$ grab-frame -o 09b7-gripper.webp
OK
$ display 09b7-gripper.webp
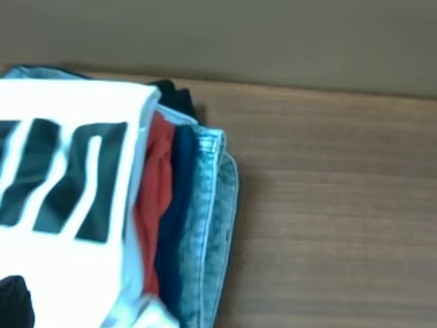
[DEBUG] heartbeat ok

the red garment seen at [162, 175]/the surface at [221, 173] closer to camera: The red garment seen at [162, 175]
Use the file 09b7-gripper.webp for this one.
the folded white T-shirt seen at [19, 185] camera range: 29cm
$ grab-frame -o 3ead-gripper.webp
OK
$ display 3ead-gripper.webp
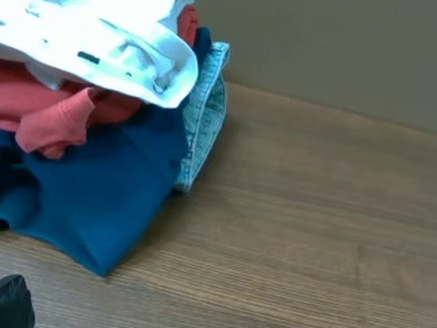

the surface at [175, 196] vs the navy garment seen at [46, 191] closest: The navy garment seen at [46, 191]
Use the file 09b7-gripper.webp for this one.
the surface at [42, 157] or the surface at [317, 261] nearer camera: The surface at [42, 157]
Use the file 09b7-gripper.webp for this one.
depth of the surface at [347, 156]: 45cm
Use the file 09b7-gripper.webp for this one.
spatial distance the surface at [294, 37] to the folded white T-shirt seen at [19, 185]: 27cm
